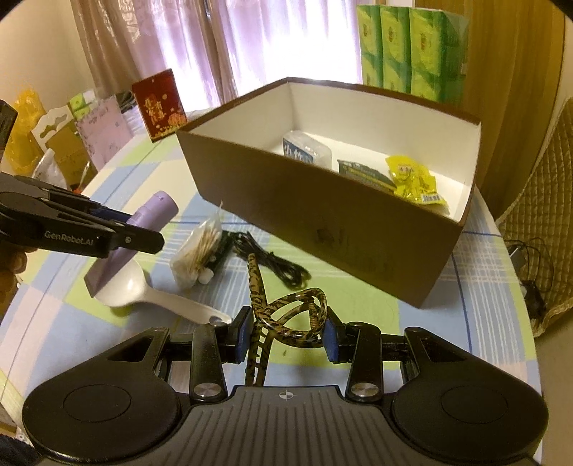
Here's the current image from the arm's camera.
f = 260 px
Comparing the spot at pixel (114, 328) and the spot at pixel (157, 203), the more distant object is the spot at pixel (114, 328).
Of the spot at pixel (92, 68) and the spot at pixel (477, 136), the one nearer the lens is the spot at pixel (477, 136).
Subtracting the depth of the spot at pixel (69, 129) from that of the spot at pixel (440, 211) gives -52.0 cm.
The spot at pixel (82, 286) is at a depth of 30.6 cm.
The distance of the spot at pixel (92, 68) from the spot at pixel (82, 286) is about 192.9 cm.
